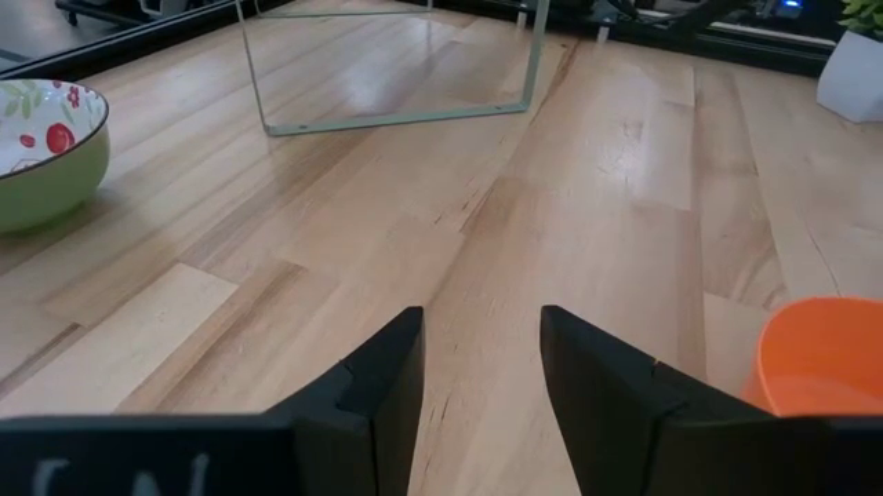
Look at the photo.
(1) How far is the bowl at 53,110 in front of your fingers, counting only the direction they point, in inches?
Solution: 7.4
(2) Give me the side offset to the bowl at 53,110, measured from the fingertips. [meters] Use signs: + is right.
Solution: -0.251
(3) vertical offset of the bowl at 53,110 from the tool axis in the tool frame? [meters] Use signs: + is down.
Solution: -0.044
